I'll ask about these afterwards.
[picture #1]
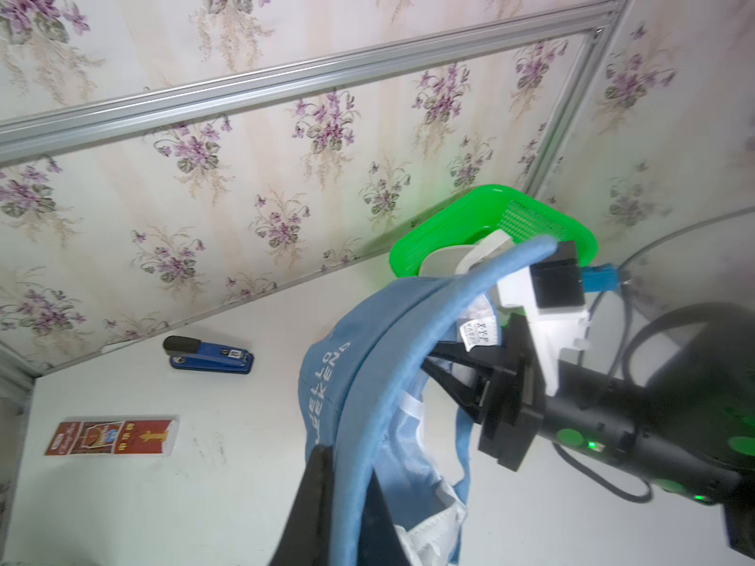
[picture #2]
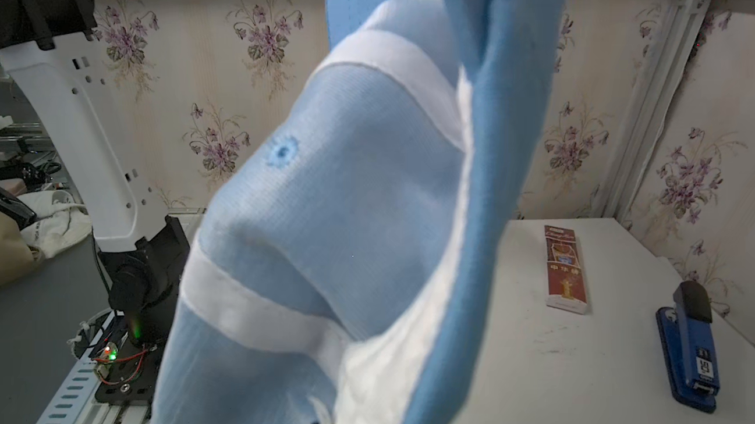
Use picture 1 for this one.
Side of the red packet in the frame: left.
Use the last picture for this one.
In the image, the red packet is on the right.
